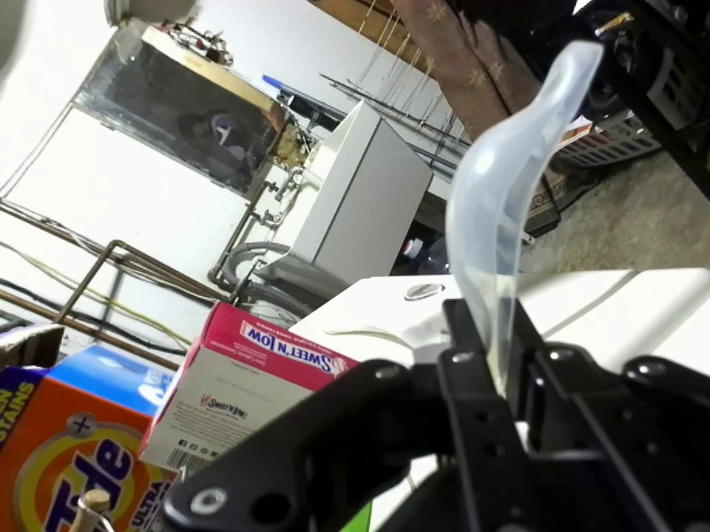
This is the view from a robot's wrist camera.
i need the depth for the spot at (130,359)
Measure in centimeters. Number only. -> 73.5
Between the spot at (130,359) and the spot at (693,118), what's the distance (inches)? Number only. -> 66.7
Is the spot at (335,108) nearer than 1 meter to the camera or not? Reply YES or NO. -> NO
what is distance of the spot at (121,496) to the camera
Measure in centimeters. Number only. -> 49.6
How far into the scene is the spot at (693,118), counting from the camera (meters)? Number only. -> 1.609
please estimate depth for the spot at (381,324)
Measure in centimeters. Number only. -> 58.4
